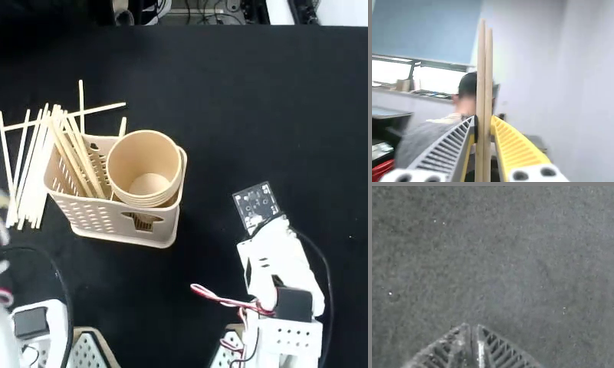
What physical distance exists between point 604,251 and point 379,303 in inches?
5.75

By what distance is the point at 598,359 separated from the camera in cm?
17.8

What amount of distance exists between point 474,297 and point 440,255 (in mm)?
30

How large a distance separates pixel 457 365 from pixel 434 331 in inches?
1.81

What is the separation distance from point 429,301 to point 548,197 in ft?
0.339

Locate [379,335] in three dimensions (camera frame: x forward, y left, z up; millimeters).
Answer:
(144, 57, -29)

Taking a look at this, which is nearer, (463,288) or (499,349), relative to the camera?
(499,349)

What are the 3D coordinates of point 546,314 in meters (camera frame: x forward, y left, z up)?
(0.174, -0.033, -0.023)

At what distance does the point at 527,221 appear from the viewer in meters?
0.185

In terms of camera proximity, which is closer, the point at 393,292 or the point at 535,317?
the point at 393,292

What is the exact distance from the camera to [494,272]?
0.171 metres

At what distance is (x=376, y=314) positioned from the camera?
14.6 centimetres

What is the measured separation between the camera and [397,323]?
0.148 meters

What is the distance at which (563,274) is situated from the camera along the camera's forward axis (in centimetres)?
18.4

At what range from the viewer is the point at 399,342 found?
14.6 centimetres

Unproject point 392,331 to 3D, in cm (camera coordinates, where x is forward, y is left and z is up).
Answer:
(14.7, 5.1, -2.8)

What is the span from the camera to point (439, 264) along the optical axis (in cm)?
16.2

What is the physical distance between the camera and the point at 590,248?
0.195m

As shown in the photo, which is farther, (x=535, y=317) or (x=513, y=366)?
(x=535, y=317)

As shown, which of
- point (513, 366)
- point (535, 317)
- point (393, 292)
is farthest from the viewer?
point (535, 317)

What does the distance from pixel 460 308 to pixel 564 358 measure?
0.070 metres

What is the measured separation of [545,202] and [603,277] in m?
0.063

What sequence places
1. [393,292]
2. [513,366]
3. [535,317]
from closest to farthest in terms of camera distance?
1. [513,366]
2. [393,292]
3. [535,317]
